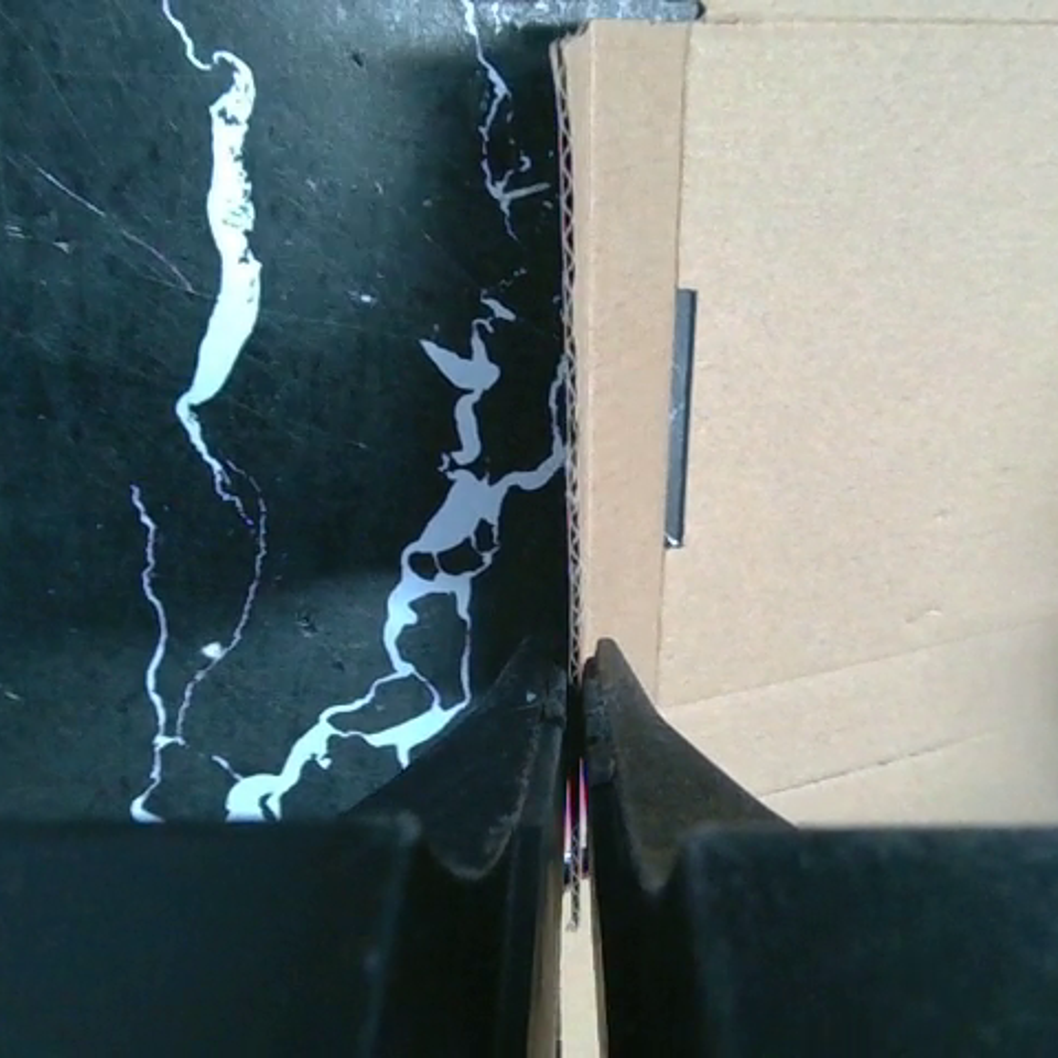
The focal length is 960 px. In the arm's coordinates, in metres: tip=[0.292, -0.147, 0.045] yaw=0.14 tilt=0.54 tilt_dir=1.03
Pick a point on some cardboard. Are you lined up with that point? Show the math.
Cardboard: pixel (1050, 230)
Spot straight below the gripper: (518, 565)
Offset right in the image: about 0.107 m
Offset up in the image: about 0.054 m
Image right, in the arm's axes = (cos(yaw), sin(yaw)) = (cos(0.14), sin(0.14)) = (0.990, 0.140)
Image up, in the arm's axes = (-sin(yaw), cos(yaw)) = (-0.140, 0.990)
Move = offset right * image right + offset up * image up = 0.107 * (0.990, 0.140) + 0.054 * (-0.140, 0.990) = (0.098, 0.068) m
Target = tip + move = (0.292, -0.147) + (0.098, 0.068) = (0.390, -0.079) m
Distance to move = sqrt(0.098^2 + 0.068^2) = 0.119 m
Lined up (within 0.02 m)? 0.119 >= 0.02, so no
